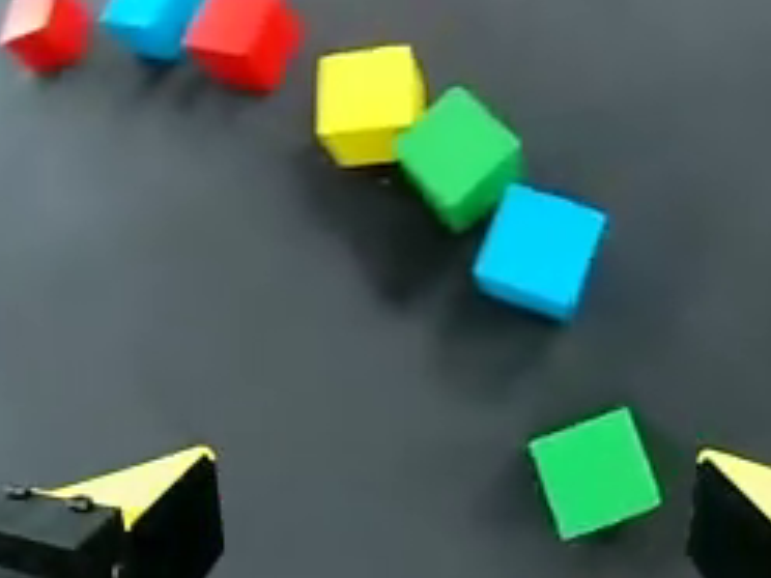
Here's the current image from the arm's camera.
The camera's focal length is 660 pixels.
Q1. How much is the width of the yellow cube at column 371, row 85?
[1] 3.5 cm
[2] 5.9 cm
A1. 1

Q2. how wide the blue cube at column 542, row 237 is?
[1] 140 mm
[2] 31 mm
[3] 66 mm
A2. 2

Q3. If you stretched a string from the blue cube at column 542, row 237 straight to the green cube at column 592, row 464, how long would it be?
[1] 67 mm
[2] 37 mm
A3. 1

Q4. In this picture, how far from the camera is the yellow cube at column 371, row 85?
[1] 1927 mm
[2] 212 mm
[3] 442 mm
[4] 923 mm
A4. 2

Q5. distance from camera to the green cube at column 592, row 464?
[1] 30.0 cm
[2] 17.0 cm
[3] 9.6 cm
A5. 2

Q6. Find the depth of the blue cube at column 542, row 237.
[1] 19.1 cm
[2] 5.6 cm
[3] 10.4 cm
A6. 1

